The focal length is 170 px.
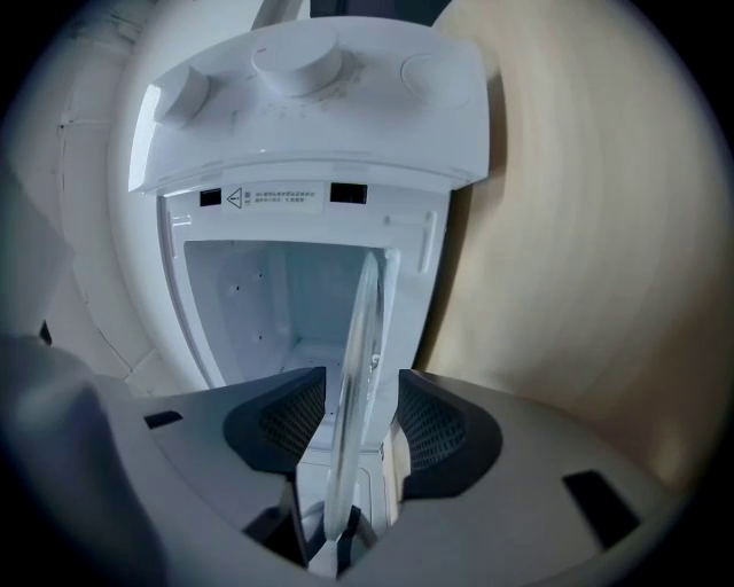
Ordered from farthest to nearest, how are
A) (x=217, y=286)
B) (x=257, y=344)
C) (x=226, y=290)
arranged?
(x=257, y=344) → (x=226, y=290) → (x=217, y=286)

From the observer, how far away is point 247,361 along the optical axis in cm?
22.5

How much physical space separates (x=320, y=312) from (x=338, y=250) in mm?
155

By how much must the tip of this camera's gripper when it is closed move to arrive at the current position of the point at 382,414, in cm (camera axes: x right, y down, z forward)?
(2.4, 9.0, 6.8)

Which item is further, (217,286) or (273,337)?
(273,337)

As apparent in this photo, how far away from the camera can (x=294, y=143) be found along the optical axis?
0.060 metres

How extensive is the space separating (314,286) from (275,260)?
0.332 feet

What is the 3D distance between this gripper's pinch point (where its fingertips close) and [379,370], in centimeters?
5.0

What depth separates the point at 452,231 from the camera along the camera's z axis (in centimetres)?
12.5

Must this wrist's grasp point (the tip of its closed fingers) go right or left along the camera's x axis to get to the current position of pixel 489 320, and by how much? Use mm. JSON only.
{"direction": "right", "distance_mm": 75}

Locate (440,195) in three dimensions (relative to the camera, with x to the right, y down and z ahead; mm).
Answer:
(47, -62, 99)

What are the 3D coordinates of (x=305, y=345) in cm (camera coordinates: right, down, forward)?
(-15.7, 13.8, 41.0)

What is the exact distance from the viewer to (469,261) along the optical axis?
105 mm

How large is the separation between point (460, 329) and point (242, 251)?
0.271 m

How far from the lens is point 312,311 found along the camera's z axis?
40.1cm

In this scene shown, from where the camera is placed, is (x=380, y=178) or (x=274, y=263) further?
(x=274, y=263)

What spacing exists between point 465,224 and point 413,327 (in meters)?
0.087

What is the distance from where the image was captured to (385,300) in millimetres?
132

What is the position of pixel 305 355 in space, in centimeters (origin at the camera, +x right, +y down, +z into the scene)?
(-15.0, 15.7, 38.8)

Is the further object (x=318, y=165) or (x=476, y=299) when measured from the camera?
(x=476, y=299)

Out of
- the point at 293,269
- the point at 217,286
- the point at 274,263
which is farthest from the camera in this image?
the point at 293,269

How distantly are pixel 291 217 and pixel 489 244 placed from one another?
4.78 inches

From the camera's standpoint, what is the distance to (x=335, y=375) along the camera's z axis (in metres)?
0.360

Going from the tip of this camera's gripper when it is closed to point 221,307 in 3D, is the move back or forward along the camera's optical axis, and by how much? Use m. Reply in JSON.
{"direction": "forward", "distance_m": 0.063}

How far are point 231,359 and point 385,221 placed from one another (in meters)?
0.242

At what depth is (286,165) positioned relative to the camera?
2.91 inches

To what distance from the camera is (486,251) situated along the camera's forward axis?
8.9 centimetres
